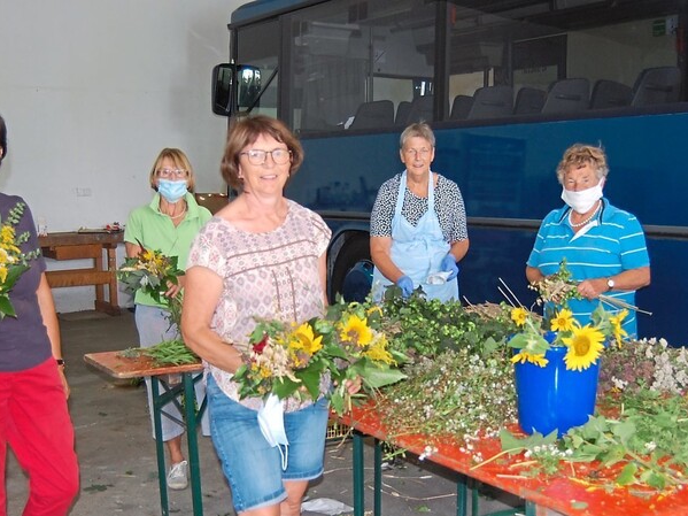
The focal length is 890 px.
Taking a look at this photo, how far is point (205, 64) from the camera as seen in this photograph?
492 inches

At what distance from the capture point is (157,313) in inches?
193

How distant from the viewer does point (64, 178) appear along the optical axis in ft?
37.6

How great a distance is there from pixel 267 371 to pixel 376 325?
0.51 m

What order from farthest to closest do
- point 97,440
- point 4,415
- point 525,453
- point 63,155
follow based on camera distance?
point 63,155 > point 97,440 > point 4,415 > point 525,453

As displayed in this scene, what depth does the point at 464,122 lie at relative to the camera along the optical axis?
245 inches

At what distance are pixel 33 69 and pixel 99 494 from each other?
7389 millimetres

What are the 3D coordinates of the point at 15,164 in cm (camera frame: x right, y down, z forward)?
(-401, -114, 1111)

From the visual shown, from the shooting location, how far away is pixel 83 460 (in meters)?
5.83

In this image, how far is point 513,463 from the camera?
2449 millimetres

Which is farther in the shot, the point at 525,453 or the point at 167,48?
the point at 167,48

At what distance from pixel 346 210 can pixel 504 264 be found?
6.18 ft

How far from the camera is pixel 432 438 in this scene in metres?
2.74

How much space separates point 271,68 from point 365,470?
424 cm

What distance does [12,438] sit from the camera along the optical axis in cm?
336

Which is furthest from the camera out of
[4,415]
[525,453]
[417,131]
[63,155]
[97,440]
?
[63,155]

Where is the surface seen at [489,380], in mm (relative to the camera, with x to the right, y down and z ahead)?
(494, 416, 3007)

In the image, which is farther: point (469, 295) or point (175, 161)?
point (469, 295)

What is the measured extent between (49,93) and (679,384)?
9.82 metres

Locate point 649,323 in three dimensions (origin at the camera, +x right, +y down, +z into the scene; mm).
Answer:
(1772, 380, 5112)

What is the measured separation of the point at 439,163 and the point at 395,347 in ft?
11.1

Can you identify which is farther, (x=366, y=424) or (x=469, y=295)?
(x=469, y=295)

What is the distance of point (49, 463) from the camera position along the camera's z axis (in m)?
3.32
